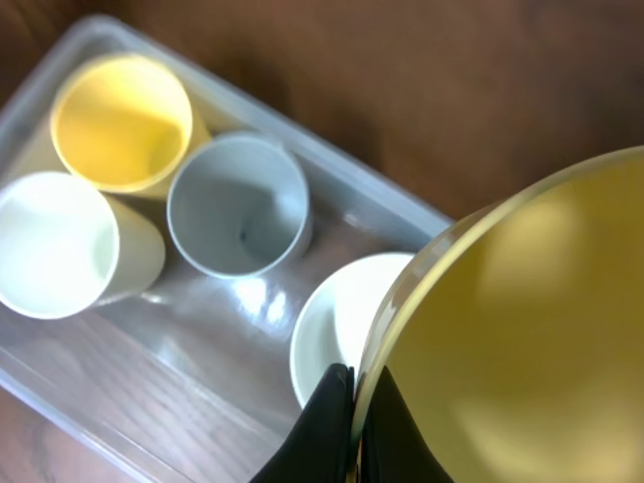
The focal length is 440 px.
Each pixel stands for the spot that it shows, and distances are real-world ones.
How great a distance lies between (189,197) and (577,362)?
207 millimetres

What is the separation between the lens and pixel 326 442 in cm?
6.1

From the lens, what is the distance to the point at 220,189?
280mm

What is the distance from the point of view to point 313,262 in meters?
0.316

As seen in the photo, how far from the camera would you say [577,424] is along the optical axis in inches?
4.97

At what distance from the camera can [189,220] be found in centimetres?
25.2

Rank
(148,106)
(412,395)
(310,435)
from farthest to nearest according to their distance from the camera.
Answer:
(148,106)
(412,395)
(310,435)

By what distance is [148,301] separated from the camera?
0.326 meters

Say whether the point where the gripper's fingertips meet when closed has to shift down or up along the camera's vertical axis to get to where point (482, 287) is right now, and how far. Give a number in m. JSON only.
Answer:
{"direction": "up", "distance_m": 0.022}

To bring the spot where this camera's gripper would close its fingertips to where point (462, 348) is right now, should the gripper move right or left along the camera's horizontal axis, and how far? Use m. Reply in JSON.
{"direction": "right", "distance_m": 0.034}

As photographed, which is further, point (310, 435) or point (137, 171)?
point (137, 171)

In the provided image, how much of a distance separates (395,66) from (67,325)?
30.9 cm

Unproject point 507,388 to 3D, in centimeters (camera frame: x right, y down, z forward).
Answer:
(5.6, 4.4, 12.7)

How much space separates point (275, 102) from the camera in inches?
13.01

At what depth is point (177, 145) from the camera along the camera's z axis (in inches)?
12.72

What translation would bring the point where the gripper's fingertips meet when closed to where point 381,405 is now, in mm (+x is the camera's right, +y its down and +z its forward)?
(3, -7, -23)

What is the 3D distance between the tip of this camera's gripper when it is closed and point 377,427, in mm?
31

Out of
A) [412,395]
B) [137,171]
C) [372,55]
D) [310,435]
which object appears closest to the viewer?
[310,435]

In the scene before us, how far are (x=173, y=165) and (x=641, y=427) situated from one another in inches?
9.16

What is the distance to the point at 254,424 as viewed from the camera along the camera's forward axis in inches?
12.22

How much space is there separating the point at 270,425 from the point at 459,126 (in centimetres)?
25.6

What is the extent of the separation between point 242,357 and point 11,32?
12.26 inches

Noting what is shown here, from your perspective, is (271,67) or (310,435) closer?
(310,435)

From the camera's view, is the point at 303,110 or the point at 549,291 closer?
the point at 549,291

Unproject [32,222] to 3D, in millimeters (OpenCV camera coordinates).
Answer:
(-157, -11, 247)

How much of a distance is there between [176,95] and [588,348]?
239 mm

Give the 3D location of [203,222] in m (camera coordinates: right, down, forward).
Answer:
(-0.071, -0.012, 0.266)
